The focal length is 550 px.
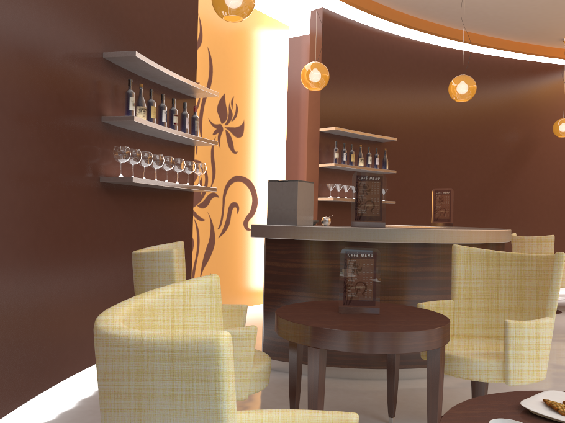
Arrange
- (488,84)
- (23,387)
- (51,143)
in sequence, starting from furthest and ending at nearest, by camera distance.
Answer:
(488,84) > (51,143) > (23,387)

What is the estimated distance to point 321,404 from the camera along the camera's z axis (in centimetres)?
246

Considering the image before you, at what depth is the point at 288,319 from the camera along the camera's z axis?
102 inches

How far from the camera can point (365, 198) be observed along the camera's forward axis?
163 inches

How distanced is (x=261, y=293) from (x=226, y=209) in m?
1.30

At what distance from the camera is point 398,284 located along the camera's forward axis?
3.95 m

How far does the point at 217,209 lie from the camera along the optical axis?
6529mm

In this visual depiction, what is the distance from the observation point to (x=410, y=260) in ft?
13.0

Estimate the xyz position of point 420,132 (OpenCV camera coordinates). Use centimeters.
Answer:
(203, -117, 816)

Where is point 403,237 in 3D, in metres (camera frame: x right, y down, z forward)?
(0.86, 0.18, 3.90)

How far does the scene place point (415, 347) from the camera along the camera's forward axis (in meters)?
2.40

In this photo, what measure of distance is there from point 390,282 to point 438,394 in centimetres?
147

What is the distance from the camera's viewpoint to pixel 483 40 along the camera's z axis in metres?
8.42

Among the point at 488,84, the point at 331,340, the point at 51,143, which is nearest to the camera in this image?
the point at 331,340

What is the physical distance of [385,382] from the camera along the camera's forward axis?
3913 mm

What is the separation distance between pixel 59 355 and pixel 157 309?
254 centimetres

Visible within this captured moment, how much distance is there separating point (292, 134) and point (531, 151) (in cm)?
402

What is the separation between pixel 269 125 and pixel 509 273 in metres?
4.57

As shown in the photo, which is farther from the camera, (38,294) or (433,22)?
(433,22)

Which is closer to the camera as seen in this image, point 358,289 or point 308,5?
point 358,289

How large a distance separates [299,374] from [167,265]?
44.8 inches

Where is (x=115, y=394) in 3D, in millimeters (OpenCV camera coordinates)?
(-244, 268, 801)

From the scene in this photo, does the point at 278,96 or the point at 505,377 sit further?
the point at 278,96
